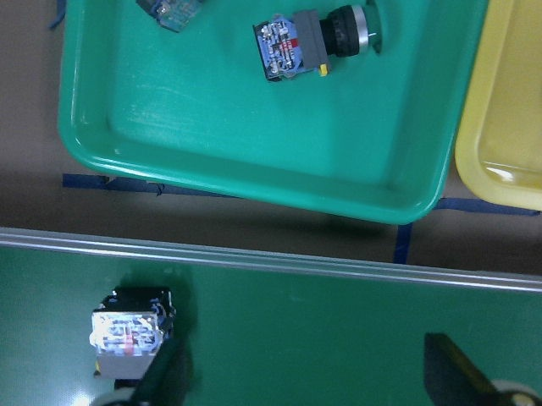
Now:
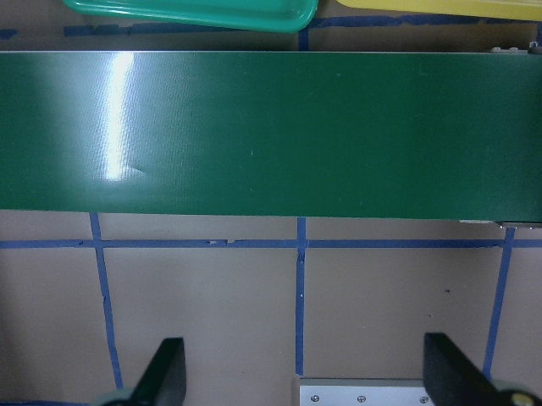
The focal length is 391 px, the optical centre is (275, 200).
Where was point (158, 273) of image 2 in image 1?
out of view
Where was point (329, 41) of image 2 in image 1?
[440, 227]
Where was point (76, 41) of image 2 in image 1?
[79, 195]
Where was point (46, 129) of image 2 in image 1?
[19, 355]
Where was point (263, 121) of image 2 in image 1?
[365, 369]
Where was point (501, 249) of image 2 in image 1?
out of view
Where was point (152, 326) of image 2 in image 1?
out of view
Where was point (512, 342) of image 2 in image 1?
out of view
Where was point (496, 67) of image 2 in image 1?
out of view
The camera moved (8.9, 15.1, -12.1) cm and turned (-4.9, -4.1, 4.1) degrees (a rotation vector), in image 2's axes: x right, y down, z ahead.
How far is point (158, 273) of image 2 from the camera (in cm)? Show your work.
Same point in image 1: out of view, so can't triangulate
Depth by eye: about 48.8 cm
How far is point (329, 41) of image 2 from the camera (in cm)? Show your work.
Same point in image 1: (440, 227)
Lens distortion: small
Without the rotation = (440, 227) rotated by (4.9, 4.1, -4.1) degrees = (474, 181)
Shift in x = 474 - 329 = 145 px
Pixels from centre = 474 - 275 = 199 px
Depth = (focal length * move right - pixels from centre * move ahead) / shift = (391 * 8.9 - 199 * (-12.1)) / 145 = (3479.9 - (-2407.9)) / 145 = 5887.8 / 145 = 40.6 cm
